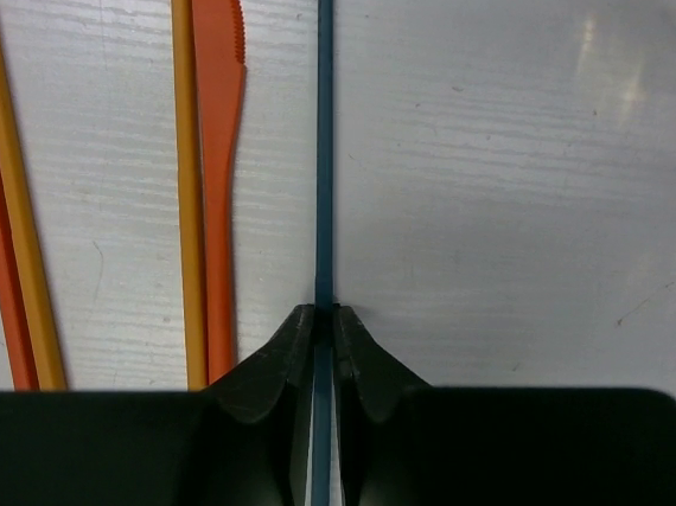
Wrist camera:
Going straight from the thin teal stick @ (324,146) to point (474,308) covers 2.7in.
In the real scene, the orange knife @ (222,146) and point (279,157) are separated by 0.7in, point to point.
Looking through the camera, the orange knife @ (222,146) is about 5.4in away.
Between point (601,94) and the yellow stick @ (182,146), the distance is 4.8in.
